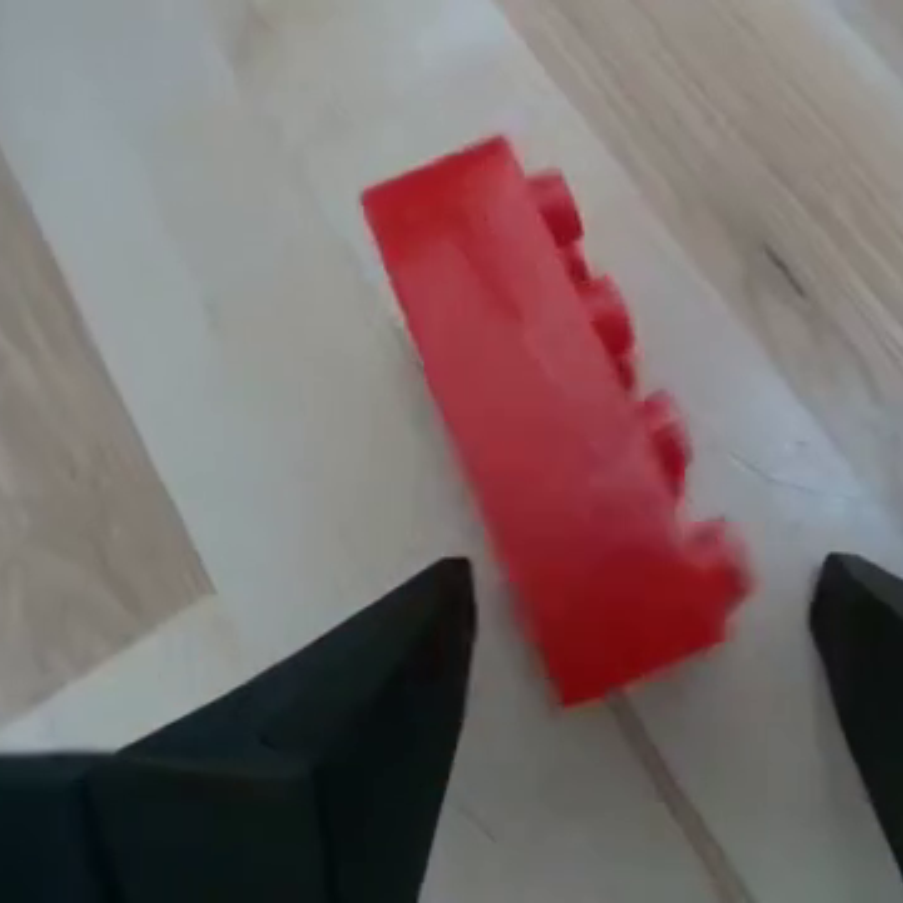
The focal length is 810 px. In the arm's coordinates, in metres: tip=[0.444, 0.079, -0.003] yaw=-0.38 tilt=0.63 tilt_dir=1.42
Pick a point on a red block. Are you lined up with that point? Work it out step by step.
Red block: at (628, 578)
Spot straight below the gripper: (652, 593)
Error right in the image ~ -0.001 m
Error up in the image ~ 0.000 m
Image right, in the arm's axes = (cos(yaw), sin(yaw)) = (cos(-0.38), sin(-0.38)) = (0.929, -0.371)
Image up, in the arm's axes = (-sin(yaw), cos(yaw)) = (0.371, 0.929)
Move = error right * image right + error up * image up = -0.001 * (0.929, -0.371) + 0.000 * (0.371, 0.929) = (-0.001, 0.000) m
Target = tip + move = (0.444, 0.079) + (-0.001, 0.000) = (0.443, 0.079) m
Distance to move = sqrt((-0.001)**2 + 0.000**2) = 0.001 m
Lined up (within 0.02 m)? 0.001 < 0.02, so yes
